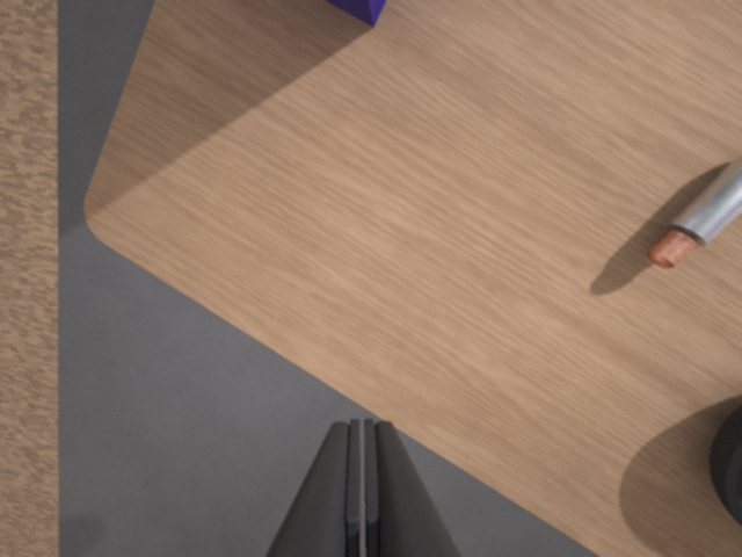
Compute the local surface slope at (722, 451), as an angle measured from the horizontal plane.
83 degrees

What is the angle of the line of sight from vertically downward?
14 degrees

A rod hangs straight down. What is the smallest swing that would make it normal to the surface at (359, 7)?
90 degrees

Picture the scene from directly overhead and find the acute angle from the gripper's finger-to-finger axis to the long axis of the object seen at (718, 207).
52 degrees

